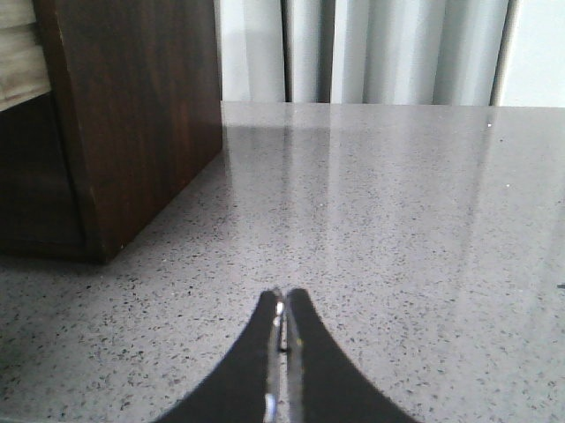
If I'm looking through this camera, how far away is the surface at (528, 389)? ~19.6 cm
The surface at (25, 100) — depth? ~22.3 cm
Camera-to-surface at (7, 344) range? ~22.4 cm
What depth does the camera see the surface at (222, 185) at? ~40.9 cm
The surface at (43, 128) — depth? ~24.8 cm
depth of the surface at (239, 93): ~75.2 cm
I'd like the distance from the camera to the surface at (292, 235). ~32.3 cm
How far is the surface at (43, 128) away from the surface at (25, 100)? ~2.8 cm
